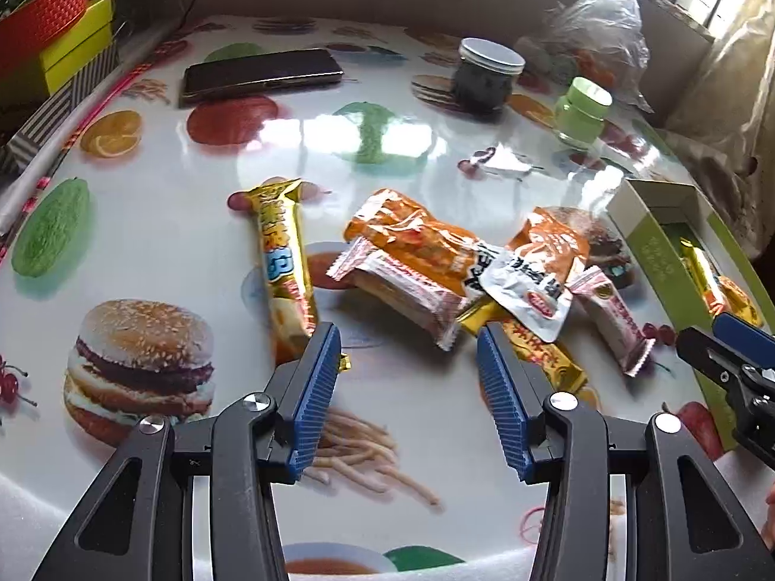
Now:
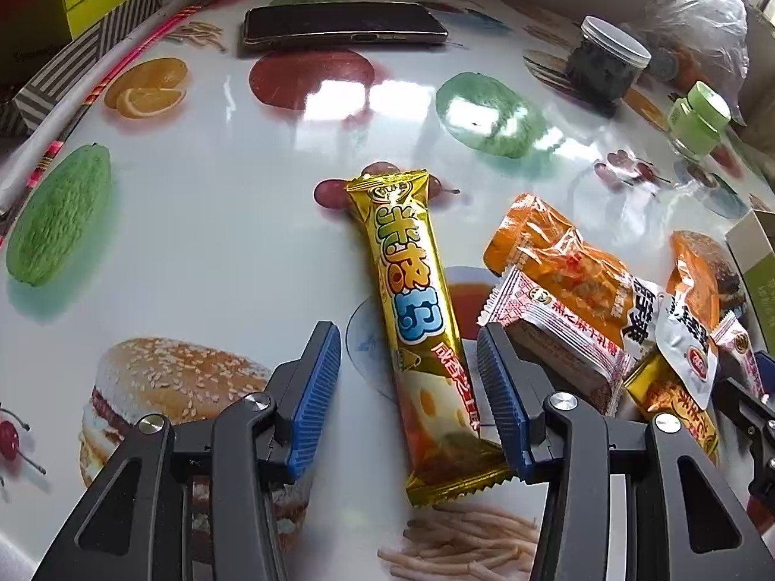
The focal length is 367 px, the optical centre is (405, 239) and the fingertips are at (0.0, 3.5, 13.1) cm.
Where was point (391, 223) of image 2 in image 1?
[268, 211]
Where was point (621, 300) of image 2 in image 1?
[461, 259]
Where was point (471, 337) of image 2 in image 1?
[324, 287]
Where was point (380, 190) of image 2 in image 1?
[264, 193]
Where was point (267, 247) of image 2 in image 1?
[194, 238]
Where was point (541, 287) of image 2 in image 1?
[383, 251]
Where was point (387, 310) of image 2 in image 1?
[263, 267]
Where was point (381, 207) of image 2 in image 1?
[263, 203]
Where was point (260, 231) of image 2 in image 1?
[190, 229]
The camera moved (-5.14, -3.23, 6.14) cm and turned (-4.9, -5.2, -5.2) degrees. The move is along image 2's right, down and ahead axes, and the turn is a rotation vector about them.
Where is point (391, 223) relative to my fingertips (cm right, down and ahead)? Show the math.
In image 1: (268, 211)
Lens distortion: too large to triangulate
Depth ≈ 13.9 cm
Right of the camera = (x − centre x) × depth / focal length = (391 − 405) × 13.9 / 367 = -0.5 cm
Down from the camera = (y − centre y) × depth / focal length = (223 − 239) × 13.9 / 367 = -0.6 cm
Offset = (right, down, depth) − fingertips = (-0.5, -0.6, 13.9) − (0.0, 3.5, 13.1) = (-0.5, -4.1, 0.8) cm
Between the fingers? no
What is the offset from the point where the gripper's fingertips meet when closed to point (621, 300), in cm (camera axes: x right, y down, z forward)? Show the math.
In image 1: (461, 259)
Lens distortion: too large to triangulate
Depth ≈ 15.3 cm
Right of the camera ≈ 10.4 cm
Down from the camera ≈ 3.0 cm
Offset = (right, down, depth) − fingertips = (10.4, 3.0, 15.3) − (0.0, 3.5, 13.1) = (10.4, -0.5, 2.2) cm
Between the fingers? no
